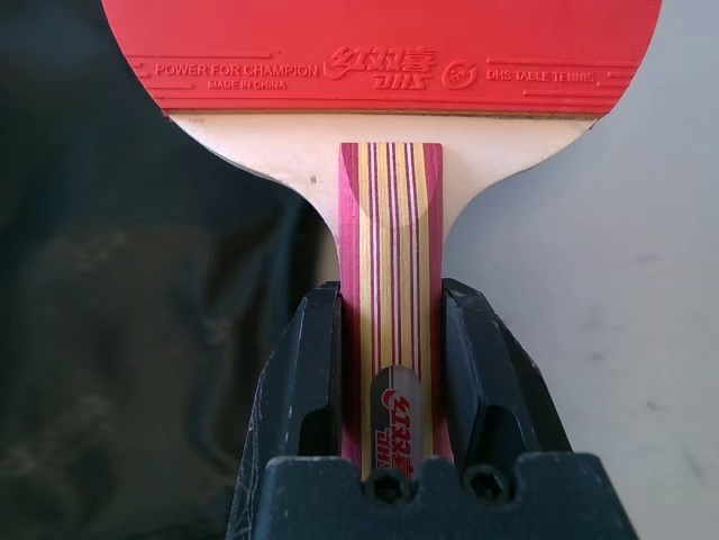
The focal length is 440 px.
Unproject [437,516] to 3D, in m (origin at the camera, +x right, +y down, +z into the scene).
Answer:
(0.011, 0.031, 0.056)

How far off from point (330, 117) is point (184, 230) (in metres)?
0.08

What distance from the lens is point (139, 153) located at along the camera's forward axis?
0.563 feet

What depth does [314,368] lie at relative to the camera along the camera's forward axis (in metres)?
0.08

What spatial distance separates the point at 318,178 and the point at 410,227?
2.5 centimetres

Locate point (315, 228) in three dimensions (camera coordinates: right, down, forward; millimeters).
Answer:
(-14, -15, 167)

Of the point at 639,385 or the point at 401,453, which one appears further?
the point at 639,385

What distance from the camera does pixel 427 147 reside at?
0.337 ft

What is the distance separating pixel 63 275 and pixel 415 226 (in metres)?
0.13

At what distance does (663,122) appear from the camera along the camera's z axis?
195mm

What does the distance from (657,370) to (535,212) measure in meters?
0.07

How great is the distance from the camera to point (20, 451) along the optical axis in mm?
143

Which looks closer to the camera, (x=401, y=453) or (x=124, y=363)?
(x=401, y=453)

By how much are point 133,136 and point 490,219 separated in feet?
0.48

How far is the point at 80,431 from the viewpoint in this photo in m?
0.14

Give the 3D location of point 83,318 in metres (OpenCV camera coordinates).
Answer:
(-0.094, 0.017, 0.153)

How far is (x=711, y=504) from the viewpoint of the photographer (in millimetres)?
153

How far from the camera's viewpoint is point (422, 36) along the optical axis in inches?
4.07

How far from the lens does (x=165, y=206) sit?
6.51 inches

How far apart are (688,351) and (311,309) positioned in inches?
6.13

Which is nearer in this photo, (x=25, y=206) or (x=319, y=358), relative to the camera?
(x=319, y=358)
